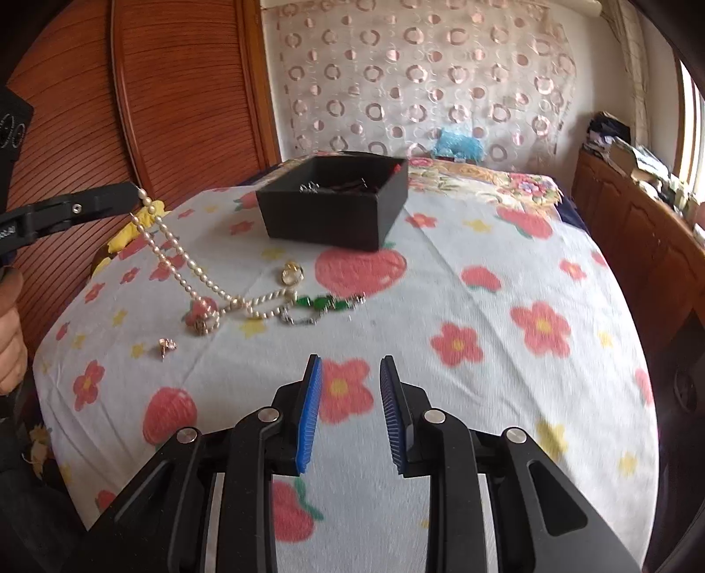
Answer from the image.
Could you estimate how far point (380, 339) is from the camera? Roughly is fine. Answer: ~176 mm
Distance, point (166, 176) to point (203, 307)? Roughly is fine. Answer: ~926 mm
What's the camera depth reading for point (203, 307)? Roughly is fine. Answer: ~208 mm
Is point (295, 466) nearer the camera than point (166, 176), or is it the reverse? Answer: point (295, 466)
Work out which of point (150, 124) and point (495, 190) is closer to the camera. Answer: point (150, 124)
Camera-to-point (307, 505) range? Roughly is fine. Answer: ~104 mm
